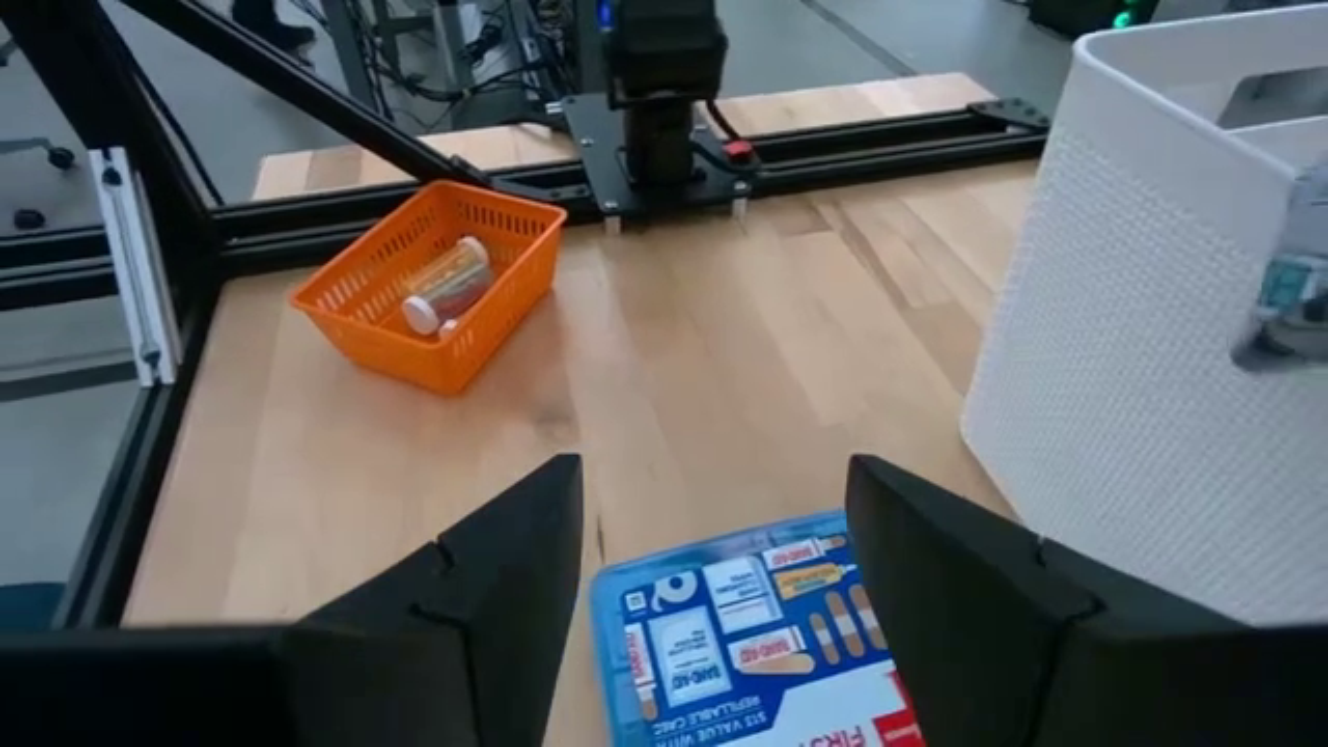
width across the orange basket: 15 cm
